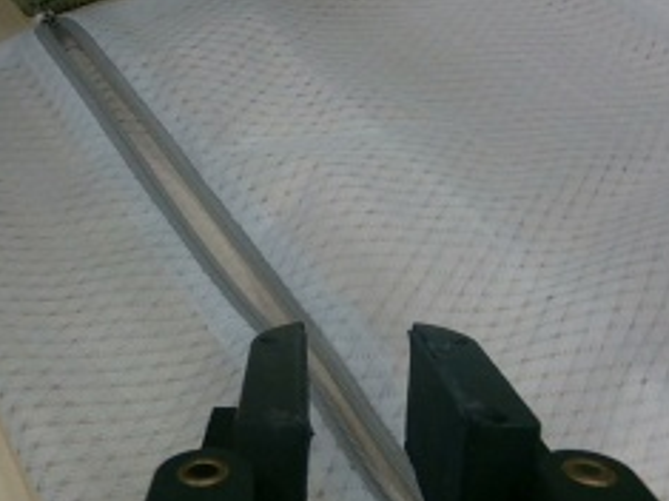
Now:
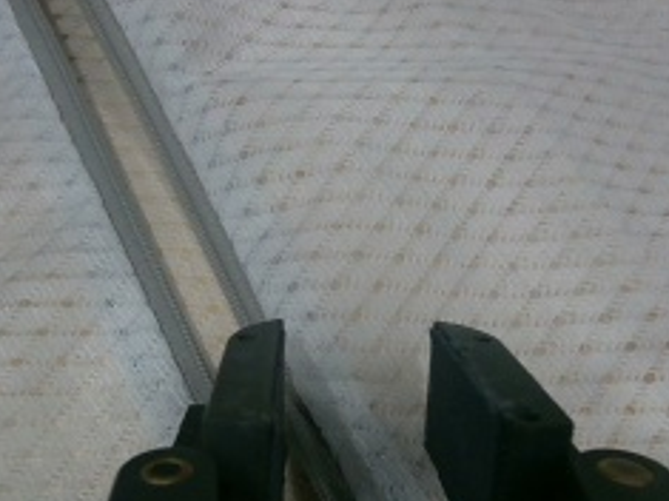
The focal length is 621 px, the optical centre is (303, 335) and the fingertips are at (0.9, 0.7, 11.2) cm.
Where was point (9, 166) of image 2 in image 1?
[107, 203]
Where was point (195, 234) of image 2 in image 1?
[235, 250]
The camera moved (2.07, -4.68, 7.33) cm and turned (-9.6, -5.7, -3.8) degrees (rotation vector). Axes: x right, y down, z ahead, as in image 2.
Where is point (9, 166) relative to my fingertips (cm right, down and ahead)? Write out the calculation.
In image 1: (107, 203)
Lens distortion: small
Without the rotation = (107, 203) rotated by (9.6, 5.7, 3.8) degrees = (178, 83)
Parallax in x = 178 - 9 = 169 px
Pixels from centre = 178 - 303 = -125 px
Depth = (focal length × move right - pixels from centre × move ahead) / parallax = (621 × 2.07 - (-125) × 7.33) / 169 = (1285.47 - (-916.25)) / 169 = 2201.72 / 169 = 13.0 cm
Right of the camera = (x - centre x) × depth / focal length = (9 - 303) × 13.0 / 621 = -6.2 cm
Down from the camera = (y - centre y) × depth / focal length = (166 - 335) × 13.0 / 621 = -3.5 cm
From the fingertips = (right, down, depth) - fingertips = (-6.2, -3.5, 13.0) - (0.9, 0.7, 11.2) = (-7.1, -4.2, 1.8) cm
Is that point where the fingertips would close? no
